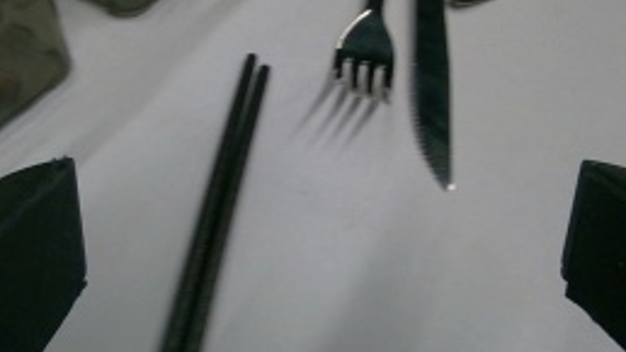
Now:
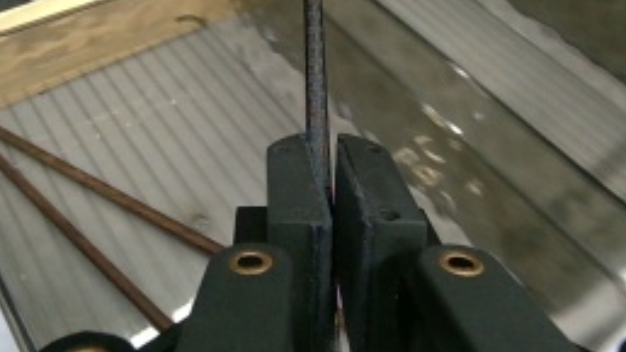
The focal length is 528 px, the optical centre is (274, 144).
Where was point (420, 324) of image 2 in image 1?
on the gripper
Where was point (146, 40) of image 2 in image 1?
out of view
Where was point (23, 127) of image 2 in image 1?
out of view
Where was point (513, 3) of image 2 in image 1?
out of view
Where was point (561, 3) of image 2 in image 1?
out of view
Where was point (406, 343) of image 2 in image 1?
on the gripper
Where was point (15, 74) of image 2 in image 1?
out of view
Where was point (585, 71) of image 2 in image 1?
out of view
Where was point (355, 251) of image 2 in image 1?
on the gripper
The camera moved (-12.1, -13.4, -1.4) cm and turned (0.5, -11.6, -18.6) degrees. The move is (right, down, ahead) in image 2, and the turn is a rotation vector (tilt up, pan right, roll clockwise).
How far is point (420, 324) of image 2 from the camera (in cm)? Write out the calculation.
Match in image 1: it moves with the camera, so can't triangulate
Depth by eye ~ 7.1 cm
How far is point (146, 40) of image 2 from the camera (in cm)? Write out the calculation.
Match in image 1: out of view, so can't triangulate
Depth by eye ~ 30.1 cm
